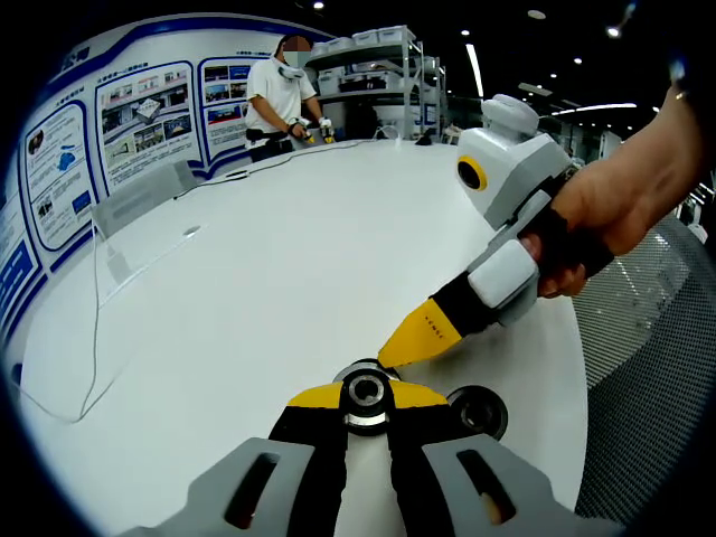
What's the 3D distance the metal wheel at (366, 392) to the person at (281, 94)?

165.9 cm

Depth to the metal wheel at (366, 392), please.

12.4 cm

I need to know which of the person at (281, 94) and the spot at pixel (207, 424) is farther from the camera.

the person at (281, 94)

